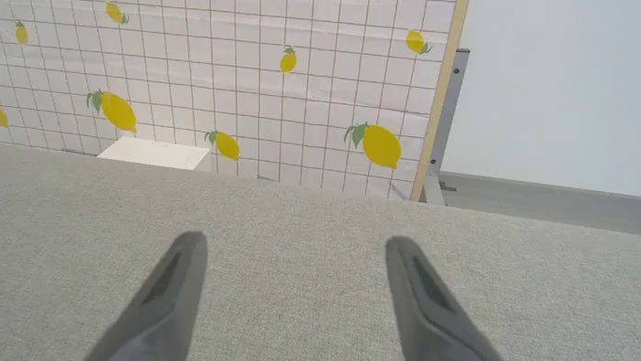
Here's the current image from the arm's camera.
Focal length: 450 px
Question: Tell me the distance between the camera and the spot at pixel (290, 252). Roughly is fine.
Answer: 35 cm, roughly.

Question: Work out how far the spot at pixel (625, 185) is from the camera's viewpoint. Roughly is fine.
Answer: It's about 108 cm away.

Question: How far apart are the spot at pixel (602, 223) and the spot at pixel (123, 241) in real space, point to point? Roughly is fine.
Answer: They're about 114 cm apart.

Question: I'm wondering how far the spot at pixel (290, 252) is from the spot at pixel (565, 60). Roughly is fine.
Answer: Estimated: 87 cm.

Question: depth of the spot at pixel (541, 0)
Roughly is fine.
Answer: Looks like 93 cm.

